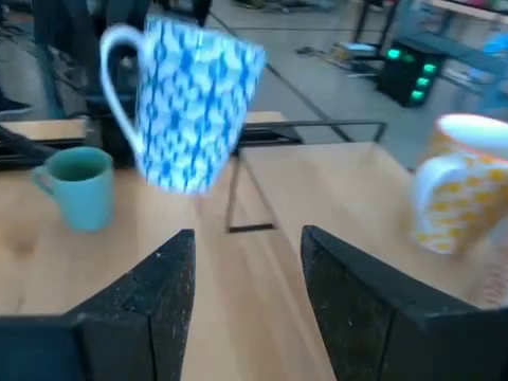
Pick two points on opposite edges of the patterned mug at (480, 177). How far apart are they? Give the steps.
Actual size ≈ 12.3 cm
Endpoints: (450, 253), (503, 121)
Size in the image = √((503 - 450)² + (253 - 121)²) = 142 px
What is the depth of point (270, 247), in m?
0.51
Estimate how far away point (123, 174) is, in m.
0.63
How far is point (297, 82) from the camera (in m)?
3.33
